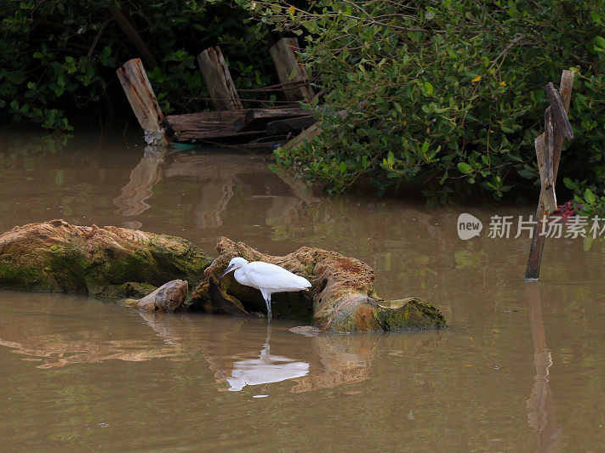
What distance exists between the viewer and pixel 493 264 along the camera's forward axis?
1577cm

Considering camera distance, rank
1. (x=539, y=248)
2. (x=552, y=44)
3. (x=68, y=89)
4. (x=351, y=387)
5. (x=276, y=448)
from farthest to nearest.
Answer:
(x=68, y=89) → (x=552, y=44) → (x=539, y=248) → (x=351, y=387) → (x=276, y=448)

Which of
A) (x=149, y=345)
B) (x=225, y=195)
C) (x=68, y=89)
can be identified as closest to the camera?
(x=149, y=345)

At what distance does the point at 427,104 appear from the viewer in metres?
19.3

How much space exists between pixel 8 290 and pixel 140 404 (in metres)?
5.71

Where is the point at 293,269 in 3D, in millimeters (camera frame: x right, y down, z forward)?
(-63, 323, 13156)

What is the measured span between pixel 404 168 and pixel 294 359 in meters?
9.51

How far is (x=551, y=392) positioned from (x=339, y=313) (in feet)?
9.51

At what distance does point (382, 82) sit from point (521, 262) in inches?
174

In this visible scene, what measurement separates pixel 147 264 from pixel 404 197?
318 inches

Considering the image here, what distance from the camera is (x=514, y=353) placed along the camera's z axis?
10.7 m

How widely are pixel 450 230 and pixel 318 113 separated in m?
3.72

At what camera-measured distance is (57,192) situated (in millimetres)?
22662

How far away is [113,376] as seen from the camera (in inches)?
383

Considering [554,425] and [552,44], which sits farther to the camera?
[552,44]

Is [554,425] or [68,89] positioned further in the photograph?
[68,89]

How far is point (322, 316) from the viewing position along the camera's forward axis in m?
12.3

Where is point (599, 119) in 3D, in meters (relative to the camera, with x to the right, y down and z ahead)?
(3.26, -1.18, 19.40)

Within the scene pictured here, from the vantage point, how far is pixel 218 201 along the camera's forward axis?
2178 centimetres

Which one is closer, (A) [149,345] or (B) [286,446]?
(B) [286,446]

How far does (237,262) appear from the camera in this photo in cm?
1252

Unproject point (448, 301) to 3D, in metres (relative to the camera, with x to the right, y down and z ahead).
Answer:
(1.12, 0.57, 13.57)

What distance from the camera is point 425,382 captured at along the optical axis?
9.61m
